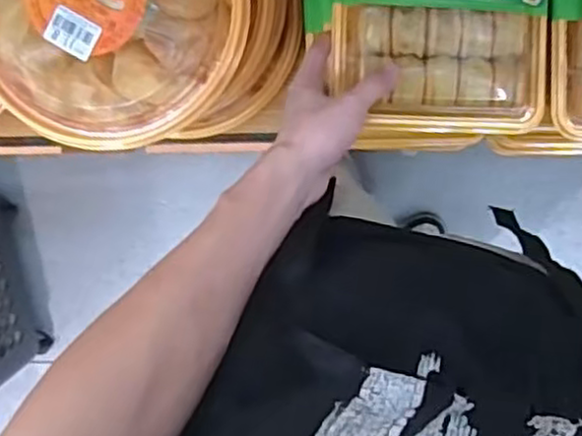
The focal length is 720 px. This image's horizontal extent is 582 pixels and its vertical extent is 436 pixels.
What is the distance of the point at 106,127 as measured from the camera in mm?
616

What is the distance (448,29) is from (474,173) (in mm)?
744

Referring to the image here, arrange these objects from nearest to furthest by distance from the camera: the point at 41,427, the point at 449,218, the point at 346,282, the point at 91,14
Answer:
1. the point at 41,427
2. the point at 346,282
3. the point at 91,14
4. the point at 449,218

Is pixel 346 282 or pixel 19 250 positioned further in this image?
pixel 19 250

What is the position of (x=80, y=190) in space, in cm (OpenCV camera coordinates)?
(-38.1, -5.2, 137.2)

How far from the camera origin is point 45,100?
613mm

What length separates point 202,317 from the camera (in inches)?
15.06

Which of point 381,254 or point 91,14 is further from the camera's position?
point 91,14

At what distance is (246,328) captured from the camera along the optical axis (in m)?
0.406

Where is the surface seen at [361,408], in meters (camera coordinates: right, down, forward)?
(0.028, 0.074, 0.281)

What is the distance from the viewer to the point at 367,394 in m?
0.290

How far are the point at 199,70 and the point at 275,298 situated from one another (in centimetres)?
24.9

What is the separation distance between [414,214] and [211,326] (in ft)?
3.034

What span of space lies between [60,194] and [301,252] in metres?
1.010

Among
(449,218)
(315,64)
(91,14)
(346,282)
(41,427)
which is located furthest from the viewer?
(449,218)

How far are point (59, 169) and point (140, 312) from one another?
104.6 cm

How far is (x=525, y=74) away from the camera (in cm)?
52.0

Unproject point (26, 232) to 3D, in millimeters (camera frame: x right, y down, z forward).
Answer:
(-456, 24, 1321)

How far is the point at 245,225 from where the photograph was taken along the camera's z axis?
1.373ft

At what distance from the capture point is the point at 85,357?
0.346m

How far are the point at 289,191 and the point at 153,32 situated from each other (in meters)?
0.225

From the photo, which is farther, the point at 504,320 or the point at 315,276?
the point at 315,276

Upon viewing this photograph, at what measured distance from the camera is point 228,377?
0.385 meters
